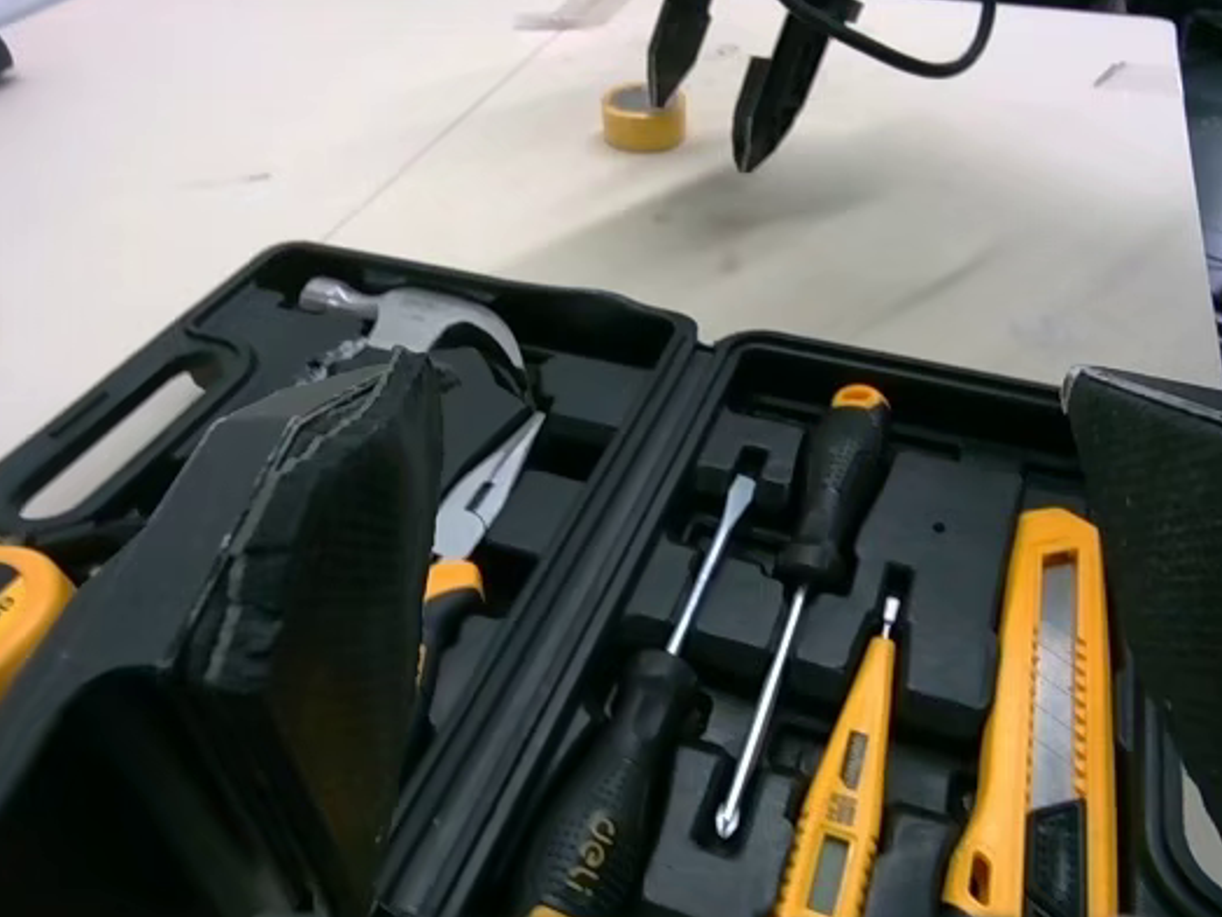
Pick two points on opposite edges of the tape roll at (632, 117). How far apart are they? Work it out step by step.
Actual size ≈ 4.5 cm
Edges: (602, 117), (684, 117)
Apparent size = 684 − 602 = 82 px
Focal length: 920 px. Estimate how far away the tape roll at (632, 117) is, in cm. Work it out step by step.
Depth = focal length × actual size ÷ apparent size = 920 × 4.5 ÷ 82 = 50.5 cm
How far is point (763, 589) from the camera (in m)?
0.256
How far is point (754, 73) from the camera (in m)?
0.413
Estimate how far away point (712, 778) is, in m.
0.219
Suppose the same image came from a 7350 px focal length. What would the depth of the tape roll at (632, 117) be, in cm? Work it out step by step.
Depth = focal length × actual size ÷ apparent size = 7350 × 4.5 ÷ 82 = 403.4 cm
